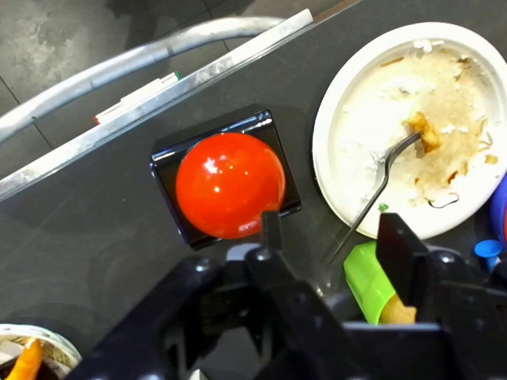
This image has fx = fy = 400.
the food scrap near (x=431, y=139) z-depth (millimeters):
400
